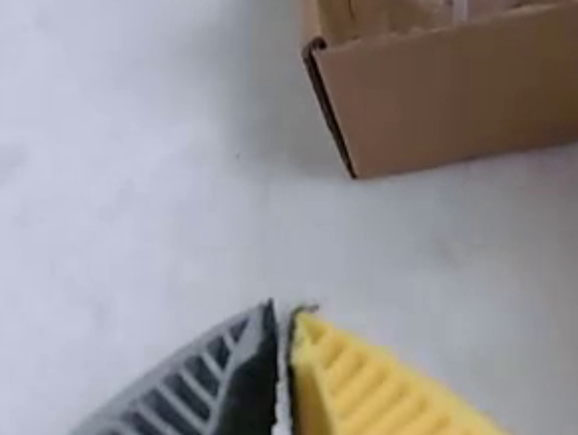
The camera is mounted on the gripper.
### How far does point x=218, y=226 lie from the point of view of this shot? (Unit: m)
0.267 m

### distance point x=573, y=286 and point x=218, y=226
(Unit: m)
0.102 m

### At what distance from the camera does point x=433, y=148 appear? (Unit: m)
0.255 m

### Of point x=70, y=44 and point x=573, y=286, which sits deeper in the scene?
point x=70, y=44

